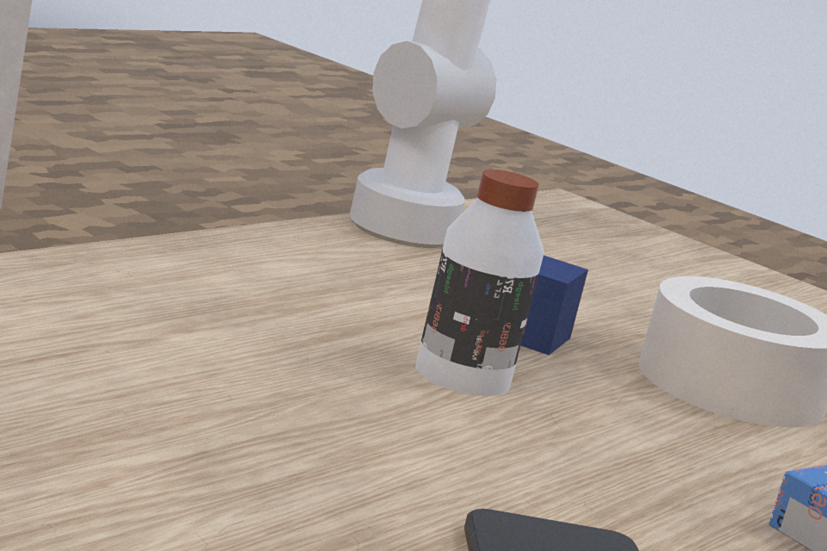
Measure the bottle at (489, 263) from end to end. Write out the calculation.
Actual size ≈ 11.7 cm
Opposite edges: (458, 391), (512, 172)
Size in the image = √((512 − 458)² + (391 − 172)²) = 226 px
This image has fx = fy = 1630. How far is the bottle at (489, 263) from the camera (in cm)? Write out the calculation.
Distance from the camera = focal length × actual size / size in the image = 1630 × 11.7 / 226 = 84.4 cm
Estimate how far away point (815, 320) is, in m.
0.948
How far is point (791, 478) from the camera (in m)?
0.756
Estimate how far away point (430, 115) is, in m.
1.058
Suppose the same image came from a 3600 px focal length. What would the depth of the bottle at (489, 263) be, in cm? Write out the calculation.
Distance from the camera = focal length × actual size / size in the image = 3600 × 11.7 / 226 = 186.4 cm
